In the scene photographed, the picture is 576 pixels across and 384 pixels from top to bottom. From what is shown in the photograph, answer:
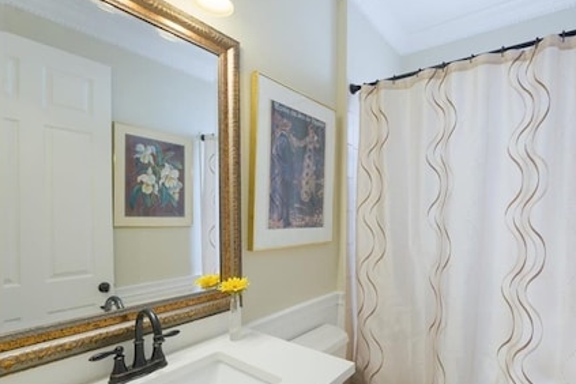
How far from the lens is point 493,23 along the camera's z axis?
71.0 inches

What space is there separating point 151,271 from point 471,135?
1.35 metres

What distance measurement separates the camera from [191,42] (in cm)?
111

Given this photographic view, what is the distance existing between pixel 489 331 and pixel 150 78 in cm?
157

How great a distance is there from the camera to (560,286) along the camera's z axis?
99cm

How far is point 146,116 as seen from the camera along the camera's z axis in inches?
40.5

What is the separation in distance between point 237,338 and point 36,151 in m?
0.74

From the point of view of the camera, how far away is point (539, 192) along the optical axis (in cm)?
107

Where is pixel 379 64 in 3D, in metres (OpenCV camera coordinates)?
(0.61, -0.80, 1.97)

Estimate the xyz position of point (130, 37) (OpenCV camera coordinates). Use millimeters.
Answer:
(-430, -432, 1006)

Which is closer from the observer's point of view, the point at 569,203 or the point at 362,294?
the point at 569,203

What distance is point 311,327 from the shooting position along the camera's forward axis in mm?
1430

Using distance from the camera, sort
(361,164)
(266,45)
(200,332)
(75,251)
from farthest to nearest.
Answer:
(361,164) → (266,45) → (200,332) → (75,251)

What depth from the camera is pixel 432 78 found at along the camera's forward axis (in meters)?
1.42

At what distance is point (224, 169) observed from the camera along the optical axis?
45.9 inches

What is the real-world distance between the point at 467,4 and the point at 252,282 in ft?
6.42

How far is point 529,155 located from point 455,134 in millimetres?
314

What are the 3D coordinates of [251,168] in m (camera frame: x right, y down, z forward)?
(-0.12, -0.08, 1.25)

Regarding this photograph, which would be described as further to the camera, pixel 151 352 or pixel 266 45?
pixel 266 45

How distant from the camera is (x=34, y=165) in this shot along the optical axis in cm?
83

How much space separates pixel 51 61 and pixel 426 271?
1.49 metres

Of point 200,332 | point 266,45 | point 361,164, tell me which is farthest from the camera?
point 361,164
